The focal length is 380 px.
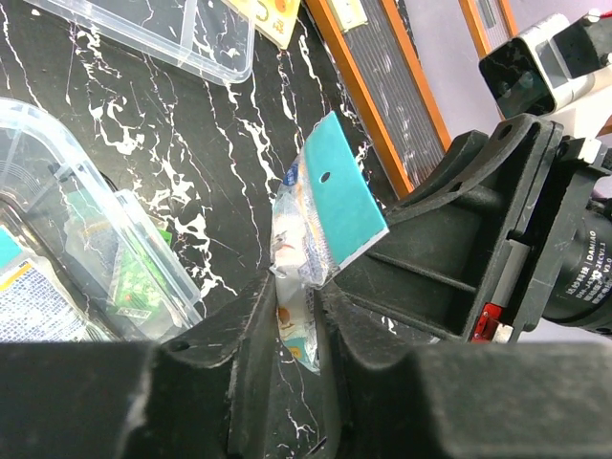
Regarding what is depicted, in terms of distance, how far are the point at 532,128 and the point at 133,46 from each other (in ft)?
0.935

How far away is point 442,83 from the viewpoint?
0.611 meters

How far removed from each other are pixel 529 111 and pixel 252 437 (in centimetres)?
20.3

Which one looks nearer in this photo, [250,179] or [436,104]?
[250,179]

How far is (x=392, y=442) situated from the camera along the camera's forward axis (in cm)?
3.0

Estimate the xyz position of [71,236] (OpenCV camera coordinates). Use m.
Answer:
(-0.144, 0.003, 0.235)

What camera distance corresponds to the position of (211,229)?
324 millimetres

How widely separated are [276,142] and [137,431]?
37.6cm

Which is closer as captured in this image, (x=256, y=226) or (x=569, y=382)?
(x=569, y=382)

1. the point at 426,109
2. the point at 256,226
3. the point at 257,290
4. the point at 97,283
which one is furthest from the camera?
the point at 426,109

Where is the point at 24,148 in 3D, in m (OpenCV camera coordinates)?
(-0.117, -0.036, 0.157)

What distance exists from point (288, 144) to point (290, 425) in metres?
0.279

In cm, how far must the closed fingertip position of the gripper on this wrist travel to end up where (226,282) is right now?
18.9

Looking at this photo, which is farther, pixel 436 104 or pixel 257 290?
pixel 436 104

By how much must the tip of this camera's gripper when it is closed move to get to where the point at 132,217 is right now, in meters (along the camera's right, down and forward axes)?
(-0.071, -0.025, 0.014)

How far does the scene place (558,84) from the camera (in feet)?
0.567

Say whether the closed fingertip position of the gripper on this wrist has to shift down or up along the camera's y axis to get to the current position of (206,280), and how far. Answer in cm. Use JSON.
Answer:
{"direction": "down", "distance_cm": 2.2}

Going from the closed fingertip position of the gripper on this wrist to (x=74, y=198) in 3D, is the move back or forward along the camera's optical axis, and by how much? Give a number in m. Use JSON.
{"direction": "forward", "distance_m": 0.022}

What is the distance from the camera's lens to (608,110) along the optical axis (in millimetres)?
173

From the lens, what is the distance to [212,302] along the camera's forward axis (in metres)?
0.315

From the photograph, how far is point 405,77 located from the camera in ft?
1.884

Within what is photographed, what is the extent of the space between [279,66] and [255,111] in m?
0.071

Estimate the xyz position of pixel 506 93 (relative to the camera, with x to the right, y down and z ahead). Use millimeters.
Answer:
(111, -74, 199)

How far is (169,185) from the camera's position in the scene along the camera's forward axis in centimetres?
30.4

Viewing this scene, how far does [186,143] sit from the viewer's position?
1.047 ft

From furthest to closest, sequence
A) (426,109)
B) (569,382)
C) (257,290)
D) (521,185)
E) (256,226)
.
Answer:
1. (426,109)
2. (256,226)
3. (521,185)
4. (257,290)
5. (569,382)

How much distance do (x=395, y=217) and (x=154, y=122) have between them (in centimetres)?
22.7
